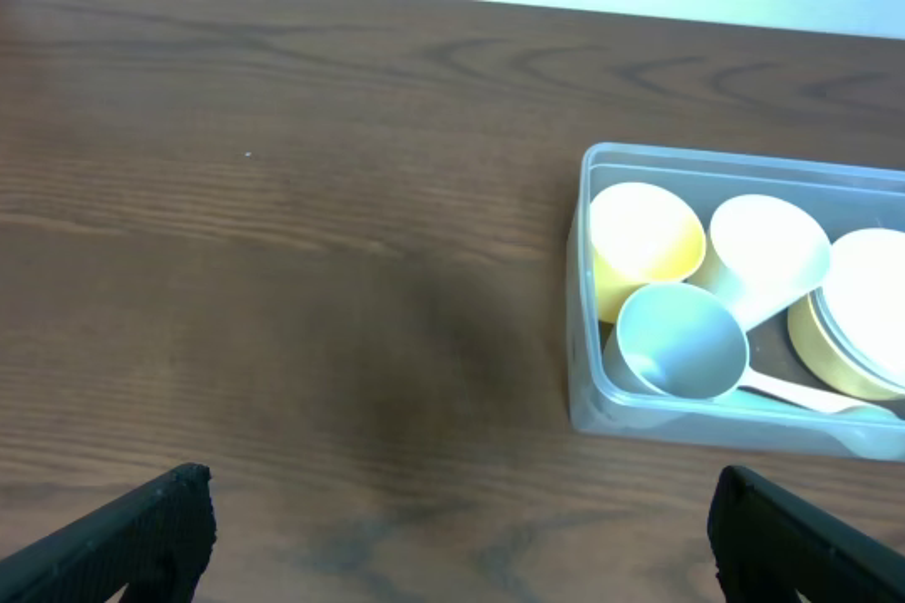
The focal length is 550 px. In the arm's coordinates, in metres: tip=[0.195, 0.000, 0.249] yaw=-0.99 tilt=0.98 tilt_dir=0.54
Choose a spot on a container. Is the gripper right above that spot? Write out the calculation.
Container: at (855, 198)
Spot straight below the gripper: (421, 581)
Error right in the picture ≈ 0.299 m
Error up in the picture ≈ 0.242 m
Picture right, in the arm's axes = (cos(yaw), sin(yaw)) = (cos(-0.99), sin(-0.99)) = (0.549, -0.836)
Picture up, in the arm's axes = (-sin(yaw), cos(yaw)) = (0.836, 0.549)
Move = error right × picture right + error up × picture up = 0.299 × (0.549, -0.836) + 0.242 × (0.836, 0.549) = (0.366, -0.117) m
New position = tip + move = (0.195, 0.000) + (0.366, -0.117) = (0.561, -0.117) m
Distance to move = √(0.366² + (-0.117)²) = 0.384 m
Lined up (within 0.02 m)? 0.384 ≥ 0.02, so no
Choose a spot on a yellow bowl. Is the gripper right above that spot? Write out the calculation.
Yellow bowl: at (825, 359)
Spot straight below the gripper: (421, 581)
Error right in the picture ≈ 0.268 m
Error up in the picture ≈ 0.134 m
Picture right, in the arm's axes = (cos(yaw), sin(yaw)) = (cos(-0.99), sin(-0.99)) = (0.549, -0.836)
Picture up, in the arm's axes = (-sin(yaw), cos(yaw)) = (0.836, 0.549)
Move = error right × picture right + error up × picture up = 0.268 × (0.549, -0.836) + 0.134 × (0.836, 0.549) = (0.259, -0.150) m
New position = tip + move = (0.195, 0.000) + (0.259, -0.150) = (0.454, -0.150) m
Distance to move = √(0.259² + (-0.150)²) = 0.299 m
Lined up (within 0.02 m)? 0.299 ≥ 0.02, so no
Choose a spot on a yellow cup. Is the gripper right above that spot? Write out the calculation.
Yellow cup: at (646, 231)
Spot straight below the gripper: (421, 581)
Error right in the picture ≈ 0.141 m
Error up in the picture ≈ 0.205 m
Picture right, in the arm's axes = (cos(yaw), sin(yaw)) = (cos(-0.99), sin(-0.99)) = (0.549, -0.836)
Picture up, in the arm's axes = (-sin(yaw), cos(yaw)) = (0.836, 0.549)
Move = error right × picture right + error up × picture up = 0.141 × (0.549, -0.836) + 0.205 × (0.836, 0.549) = (0.249, -0.005) m
New position = tip + move = (0.195, 0.000) + (0.249, -0.005) = (0.444, -0.005) m
Distance to move = √(0.249² + (-0.005)²) = 0.249 m
Lined up (within 0.02 m)? 0.249 ≥ 0.02, so no
